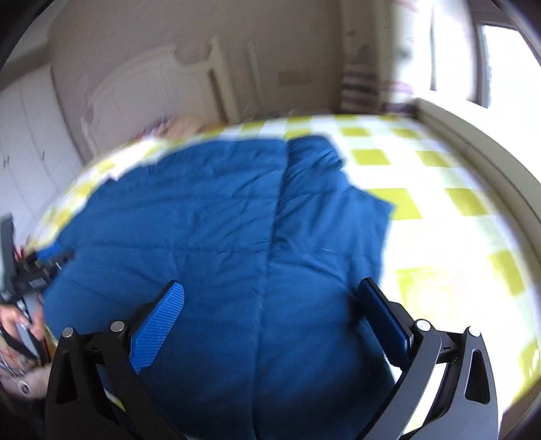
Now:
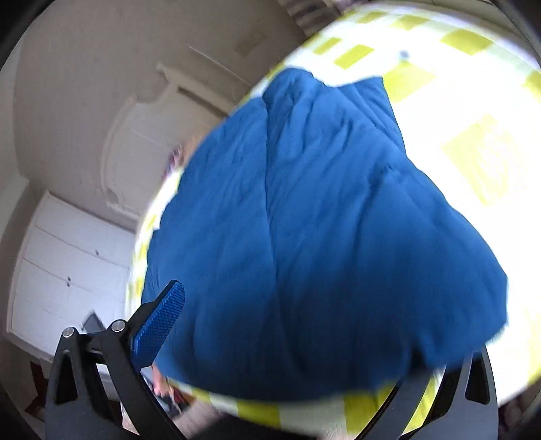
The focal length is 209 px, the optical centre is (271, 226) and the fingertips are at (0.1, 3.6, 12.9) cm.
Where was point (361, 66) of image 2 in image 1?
[372, 171]
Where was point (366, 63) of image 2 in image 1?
[378, 172]
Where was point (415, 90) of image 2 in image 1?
[401, 218]
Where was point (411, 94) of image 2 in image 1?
[396, 220]
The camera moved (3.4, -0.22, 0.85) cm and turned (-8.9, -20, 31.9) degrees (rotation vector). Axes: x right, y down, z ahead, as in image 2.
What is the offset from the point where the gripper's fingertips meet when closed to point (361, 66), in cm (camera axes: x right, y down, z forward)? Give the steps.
In image 1: (372, 171)
Lens distortion: too large to triangulate
Depth by eye ≈ 17.8 cm
Right of the camera ≈ 10.8 cm
Down from the camera ≈ -19.2 cm
From the fingertips = (right, down, depth) - fingertips = (10.8, -19.2, 17.8) - (0.1, 3.6, 12.9) = (10.7, -22.8, 4.9) cm
Between the fingers? no
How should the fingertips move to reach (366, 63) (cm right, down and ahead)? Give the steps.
In image 1: (378, 172)
Lens distortion: too large to triangulate
Depth by eye ≈ 17.3 cm
Right of the camera ≈ 11.4 cm
Down from the camera ≈ -19.5 cm
From the fingertips = (right, down, depth) - fingertips = (11.4, -19.5, 17.3) - (0.1, 3.6, 12.9) = (11.3, -23.1, 4.4) cm
Between the fingers? no
